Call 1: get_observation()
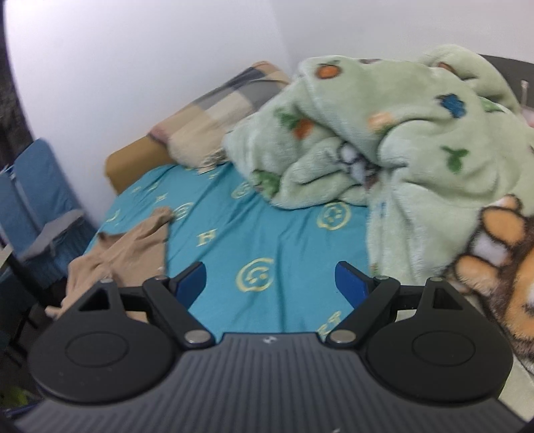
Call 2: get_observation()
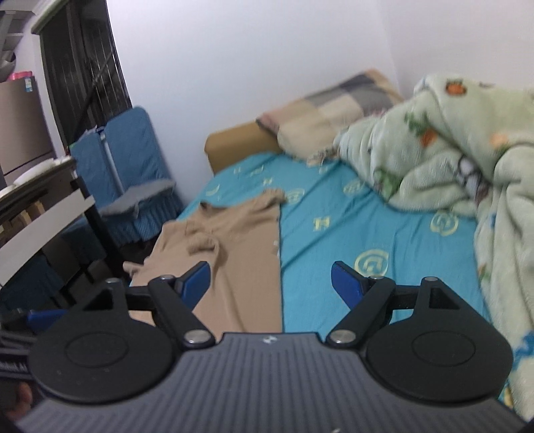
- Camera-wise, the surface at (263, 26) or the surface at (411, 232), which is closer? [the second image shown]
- The surface at (411, 232).
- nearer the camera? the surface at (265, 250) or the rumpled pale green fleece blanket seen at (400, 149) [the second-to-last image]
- The rumpled pale green fleece blanket seen at (400, 149).
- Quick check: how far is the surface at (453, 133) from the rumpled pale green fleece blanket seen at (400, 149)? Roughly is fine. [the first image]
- 3 in.
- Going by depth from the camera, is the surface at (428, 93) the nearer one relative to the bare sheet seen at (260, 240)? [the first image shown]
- Yes.
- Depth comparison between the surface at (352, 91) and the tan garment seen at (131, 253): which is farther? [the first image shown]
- The tan garment seen at (131, 253).
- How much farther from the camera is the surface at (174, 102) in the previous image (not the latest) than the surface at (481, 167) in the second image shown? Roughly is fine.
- 32 in.
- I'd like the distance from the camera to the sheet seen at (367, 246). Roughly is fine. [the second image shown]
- 18 in.
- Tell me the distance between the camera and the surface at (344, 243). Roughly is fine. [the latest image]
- 18 in.
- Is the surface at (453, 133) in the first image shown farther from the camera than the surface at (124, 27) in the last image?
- No.
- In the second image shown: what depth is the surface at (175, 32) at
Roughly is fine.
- 43 in.
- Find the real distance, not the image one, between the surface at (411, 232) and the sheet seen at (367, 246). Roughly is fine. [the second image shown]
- 4 in.
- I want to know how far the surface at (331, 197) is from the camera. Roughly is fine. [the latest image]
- 26 in.
